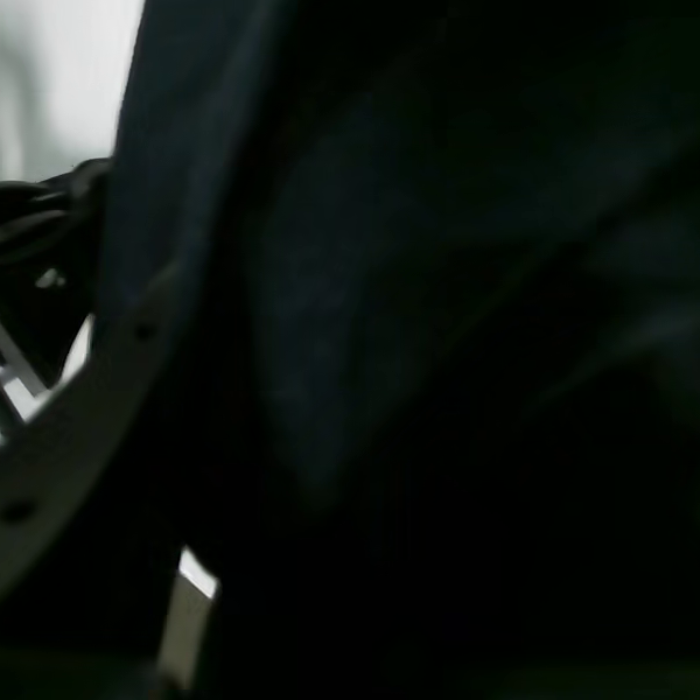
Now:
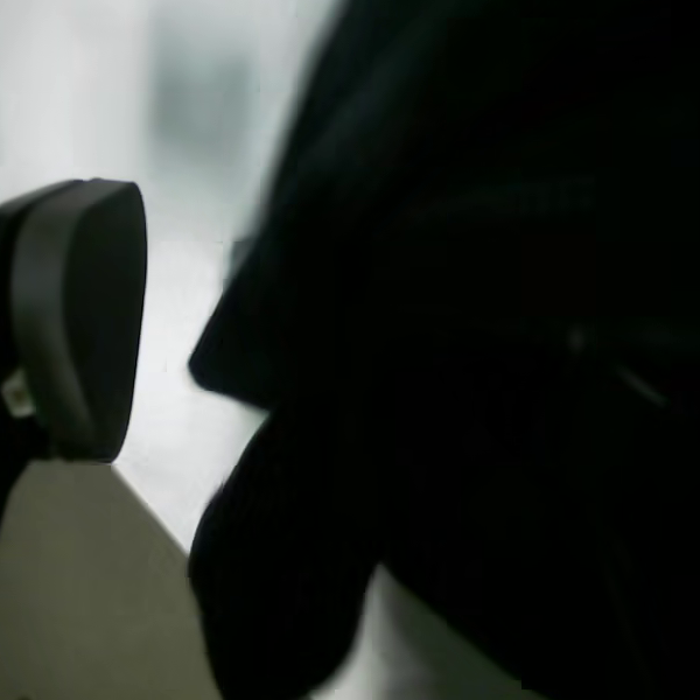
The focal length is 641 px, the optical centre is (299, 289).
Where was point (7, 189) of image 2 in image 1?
out of view
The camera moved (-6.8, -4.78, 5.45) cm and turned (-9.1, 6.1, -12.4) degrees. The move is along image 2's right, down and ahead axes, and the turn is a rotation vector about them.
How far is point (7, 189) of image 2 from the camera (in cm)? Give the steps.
Match in image 1: out of view, so can't triangulate
Estimated depth ≈ 24.8 cm
